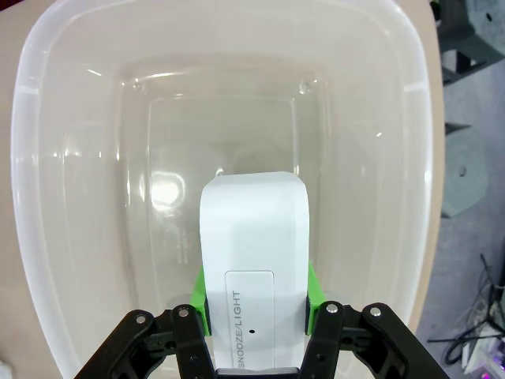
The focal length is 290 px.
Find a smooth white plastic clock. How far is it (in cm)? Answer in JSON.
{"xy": [252, 238], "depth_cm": 11.1}
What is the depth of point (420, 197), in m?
0.127
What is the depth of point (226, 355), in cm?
12.4
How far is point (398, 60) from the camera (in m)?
0.120
